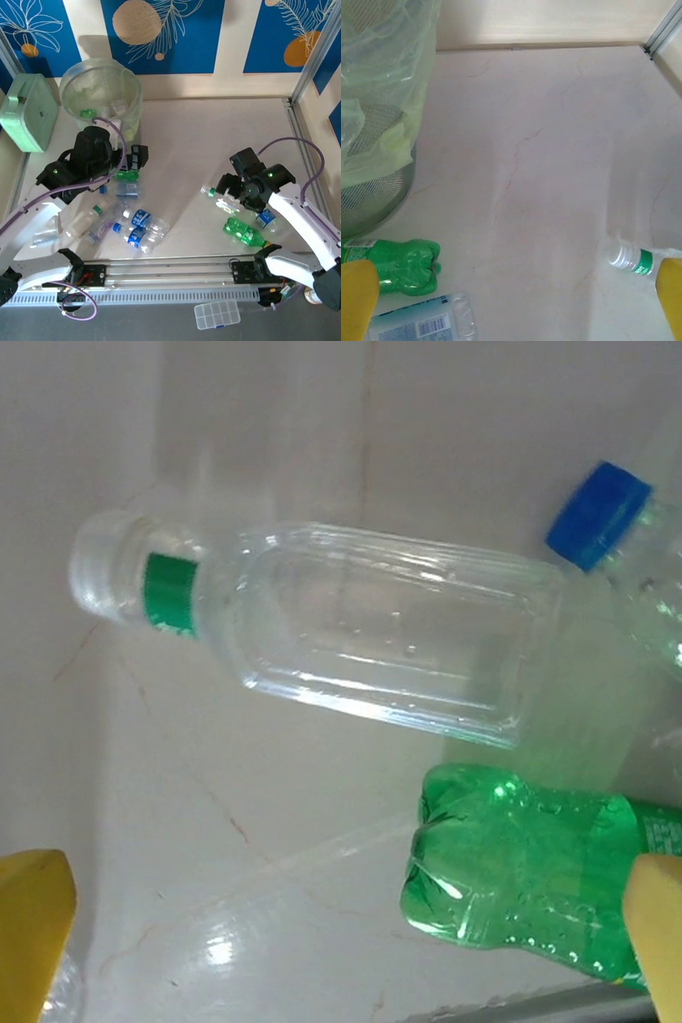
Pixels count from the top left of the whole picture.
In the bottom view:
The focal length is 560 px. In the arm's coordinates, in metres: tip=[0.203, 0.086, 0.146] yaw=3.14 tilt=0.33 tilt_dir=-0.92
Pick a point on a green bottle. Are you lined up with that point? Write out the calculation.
Green bottle: pixel (558, 888)
Where the gripper would land: (406, 732)
Offset right in the image ~ 0.050 m
Offset up in the image ~ -0.046 m
Image right, in the arm's axes = (cos(yaw), sin(yaw)) = (cos(3.14), sin(3.14)) = (-1.000, 0.002)
Image up, in the arm's axes = (-sin(yaw), cos(yaw)) = (-0.002, -1.000)
Move = offset right * image right + offset up * image up = 0.050 * (-1.000, 0.002) + (-0.046) * (-0.002, -1.000) = (-0.050, 0.046) m
Goal = tip + move = (0.203, 0.086) + (-0.050, 0.046) = (0.153, 0.132) m
Distance to move = sqrt((-0.050)**2 + 0.046**2) = 0.068 m
Lined up (within 0.02 m)? 0.068 >= 0.02, so no
